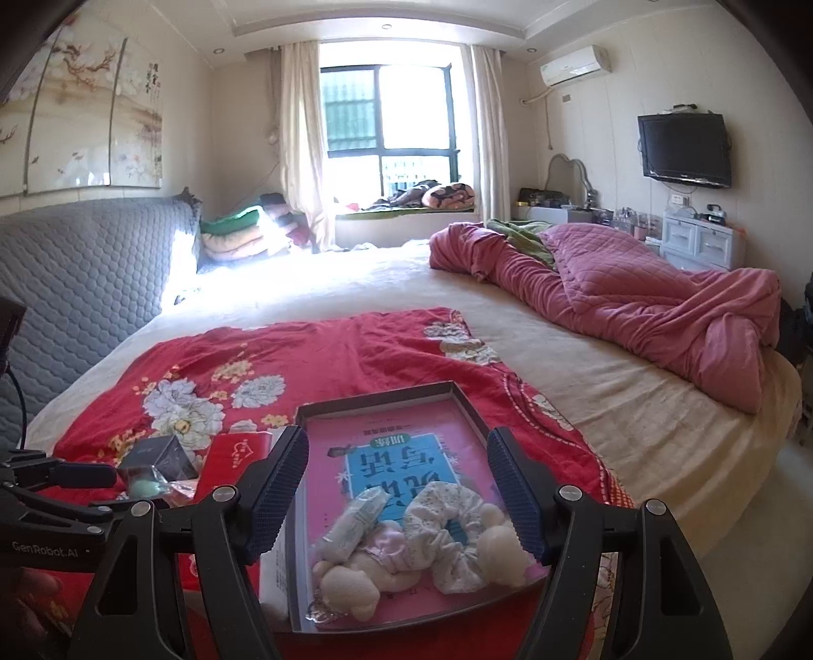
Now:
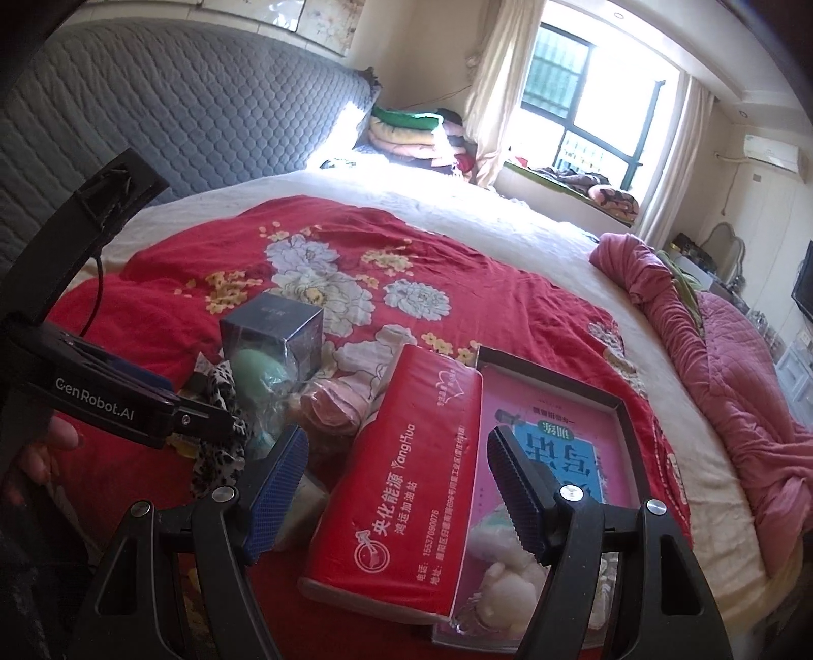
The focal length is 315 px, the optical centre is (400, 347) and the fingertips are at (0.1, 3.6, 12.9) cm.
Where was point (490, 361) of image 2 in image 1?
[312, 414]
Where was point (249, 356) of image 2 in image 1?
[136, 486]
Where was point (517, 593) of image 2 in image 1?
[342, 580]
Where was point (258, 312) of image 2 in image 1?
[136, 454]
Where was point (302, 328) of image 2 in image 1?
[163, 454]
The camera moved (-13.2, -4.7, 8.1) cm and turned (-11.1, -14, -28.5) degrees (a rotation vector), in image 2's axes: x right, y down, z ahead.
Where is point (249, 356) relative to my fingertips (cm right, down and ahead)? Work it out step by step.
Same point in image 1: (136, 486)
Lens distortion: significant, but it mostly cancels in the depth
Without the rotation = (136, 486) rotated by (11.1, 14, 28.5) degrees = (236, 306)
Parallax in y = 306 − 356 = -50 px
Pixels from centre = 306 − 347 = -41 px
Depth = (focal length × move down − pixels from centre × move ahead) / parallax = (315 × (-4.7) − (-41) × 8.1) / (-50) = (-1480.5 − (-332.1)) / (-50) = -1148.4 / (-50) = 23.0 cm
Right of the camera ≈ -12.1 cm
Down from the camera ≈ 0.7 cm
From the fingertips = (right, down, depth) − fingertips = (-12.1, 0.7, 23.0) − (0.1, 3.6, 12.9) = (-12.2, -2.9, 10.1) cm
Would the fingertips close on that exact spot? no
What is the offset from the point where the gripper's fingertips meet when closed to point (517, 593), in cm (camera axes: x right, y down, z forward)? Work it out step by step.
Same point in image 1: (342, 580)
Lens distortion: too large to triangulate
Estimated depth ≈ 13.8 cm
Right of the camera ≈ 7.1 cm
Down from the camera ≈ 15.0 cm
From the fingertips = (right, down, depth) − fingertips = (7.1, 15.0, 13.8) − (0.1, 3.6, 12.9) = (7.0, 11.4, 0.9) cm
Would the fingertips close on that exact spot? no
